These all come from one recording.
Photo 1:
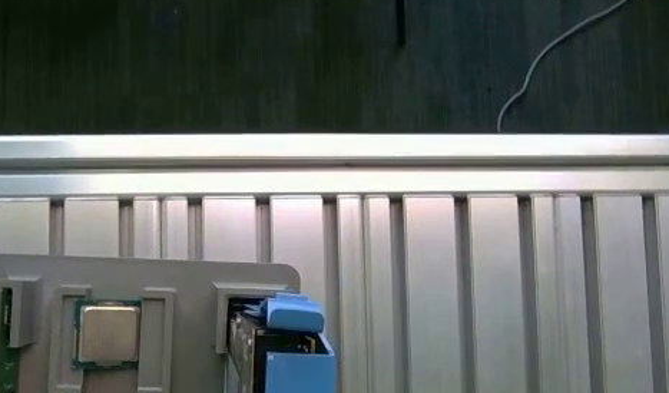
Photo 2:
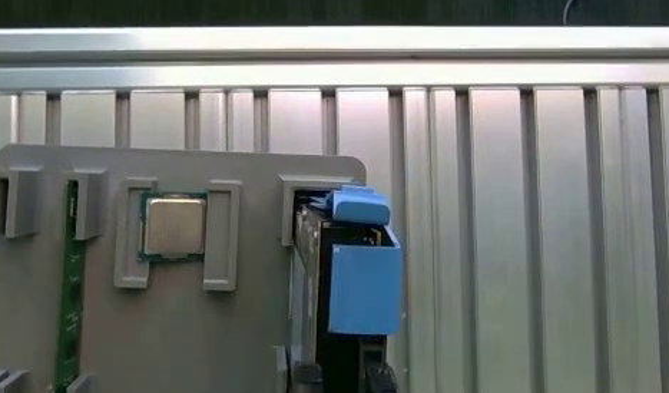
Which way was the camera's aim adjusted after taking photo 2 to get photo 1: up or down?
up
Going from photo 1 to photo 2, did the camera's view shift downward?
yes
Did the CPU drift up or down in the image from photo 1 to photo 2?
up
